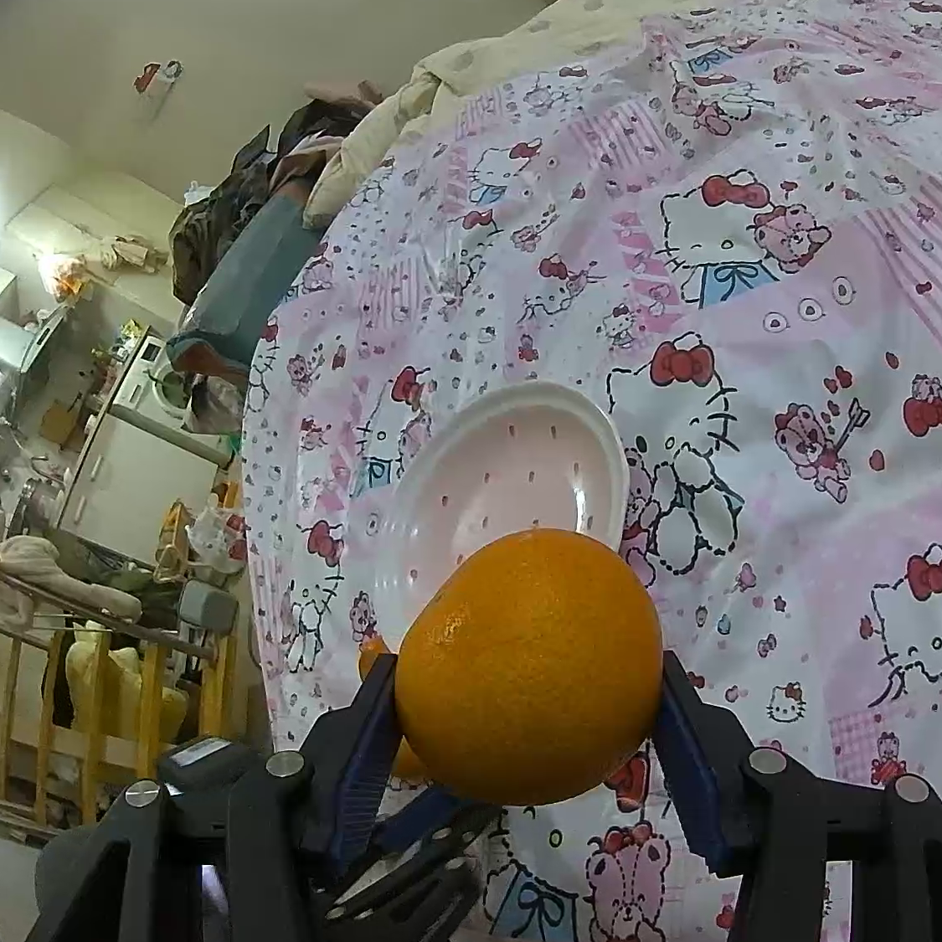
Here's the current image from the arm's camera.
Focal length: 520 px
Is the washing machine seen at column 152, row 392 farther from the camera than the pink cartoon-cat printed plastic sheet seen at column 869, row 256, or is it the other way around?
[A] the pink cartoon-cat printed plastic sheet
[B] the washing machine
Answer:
B
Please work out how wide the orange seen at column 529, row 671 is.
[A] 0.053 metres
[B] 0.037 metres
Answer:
A
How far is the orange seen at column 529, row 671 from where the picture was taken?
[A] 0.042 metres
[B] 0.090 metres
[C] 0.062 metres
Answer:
B
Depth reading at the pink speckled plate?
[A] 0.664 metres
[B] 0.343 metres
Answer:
B
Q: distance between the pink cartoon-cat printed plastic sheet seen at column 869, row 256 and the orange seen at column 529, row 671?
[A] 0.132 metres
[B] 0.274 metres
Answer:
B
